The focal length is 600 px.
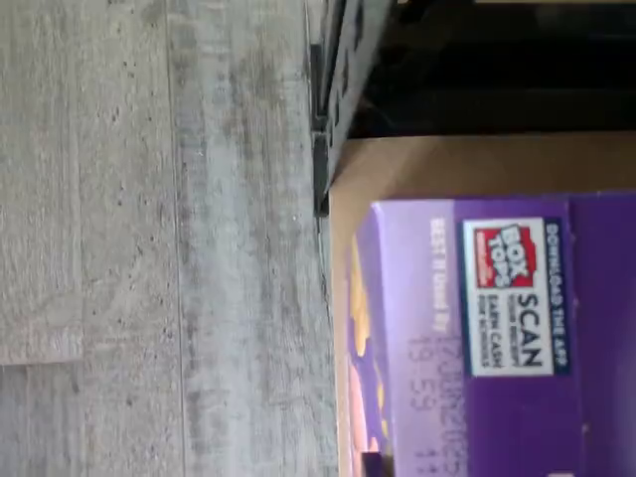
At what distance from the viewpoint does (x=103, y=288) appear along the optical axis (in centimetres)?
36.2

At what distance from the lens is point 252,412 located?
365 millimetres

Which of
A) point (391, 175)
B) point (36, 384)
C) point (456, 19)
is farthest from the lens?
point (36, 384)

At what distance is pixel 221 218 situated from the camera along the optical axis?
0.370 metres

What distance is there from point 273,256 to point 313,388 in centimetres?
8.4

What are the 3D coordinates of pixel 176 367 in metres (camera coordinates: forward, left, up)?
(0.363, 0.091, -0.071)

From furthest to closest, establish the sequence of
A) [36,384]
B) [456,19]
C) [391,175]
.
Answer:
1. [36,384]
2. [391,175]
3. [456,19]

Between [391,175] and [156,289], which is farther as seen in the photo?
[156,289]

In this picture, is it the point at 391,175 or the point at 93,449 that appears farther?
the point at 93,449

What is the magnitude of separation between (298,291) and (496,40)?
0.190 m

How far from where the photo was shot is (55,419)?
0.356 m

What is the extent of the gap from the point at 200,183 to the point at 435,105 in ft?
0.566

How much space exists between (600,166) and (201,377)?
9.91 inches

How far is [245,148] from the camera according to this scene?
1.226 ft

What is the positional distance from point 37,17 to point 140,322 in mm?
197

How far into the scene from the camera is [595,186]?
302 millimetres

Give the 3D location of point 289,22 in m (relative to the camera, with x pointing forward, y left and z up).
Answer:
(0.380, 0.023, 0.143)

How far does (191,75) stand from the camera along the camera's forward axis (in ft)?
1.225

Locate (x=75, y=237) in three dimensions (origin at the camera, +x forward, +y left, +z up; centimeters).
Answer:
(36.3, 15.1, 0.7)

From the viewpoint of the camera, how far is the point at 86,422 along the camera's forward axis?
0.357 m

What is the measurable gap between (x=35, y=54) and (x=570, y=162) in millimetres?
316

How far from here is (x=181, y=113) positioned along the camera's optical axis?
372 millimetres

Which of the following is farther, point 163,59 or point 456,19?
point 163,59
